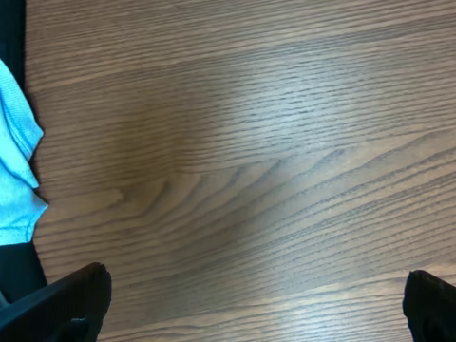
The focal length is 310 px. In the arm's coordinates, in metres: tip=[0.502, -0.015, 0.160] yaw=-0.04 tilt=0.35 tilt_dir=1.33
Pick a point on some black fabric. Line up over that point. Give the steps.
Black fabric: pixel (21, 276)
Where the gripper would land: (244, 189)
Error right in the picture ≈ -0.181 m
Error up in the picture ≈ -0.069 m
Picture right, in the arm's axes = (cos(yaw), sin(yaw)) = (cos(-0.04), sin(-0.04)) = (0.999, -0.040)
Picture up, in the arm's axes = (-sin(yaw), cos(yaw)) = (0.040, 0.999)
Move = error right · picture right + error up · picture up = -0.181 · (0.999, -0.040) + (-0.069) · (0.040, 0.999) = (-0.184, -0.062) m
New position = tip + move = (0.502, -0.015) + (-0.184, -0.062) = (0.318, -0.077) m
Length of the move = √((-0.184)² + (-0.062)²) = 0.194 m
Lined up before moving (within 0.02 m)? 0.194 ≥ 0.02, so no
